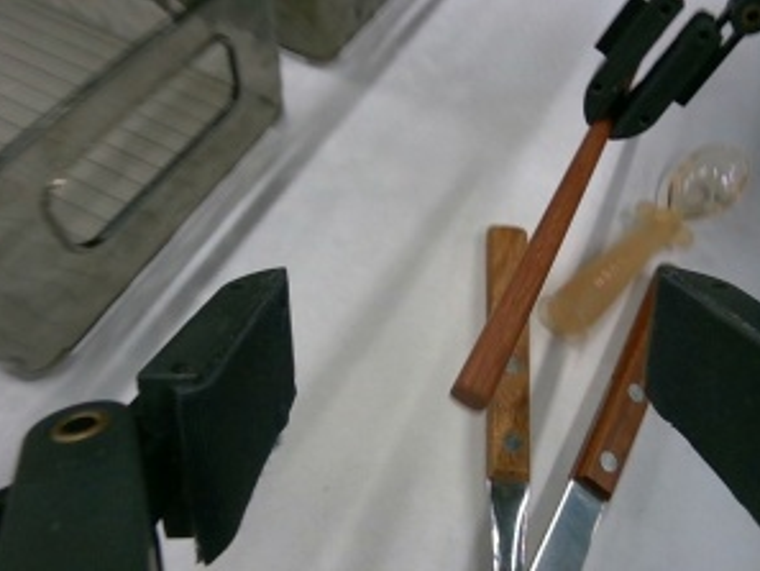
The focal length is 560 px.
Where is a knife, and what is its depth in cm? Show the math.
Location: (610, 436)
Edges: (592, 427), (630, 442)
Size in the image = √((630 - 592)² + (442 - 427)²) = 41 px
Actual size ≈ 1.3 cm
Distance from the camera = focal length × actual size / size in the image = 560 × 1.3 / 41 = 17.8 cm
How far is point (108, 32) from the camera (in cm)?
26.7
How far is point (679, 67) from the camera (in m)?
0.16
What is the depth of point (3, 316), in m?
0.15
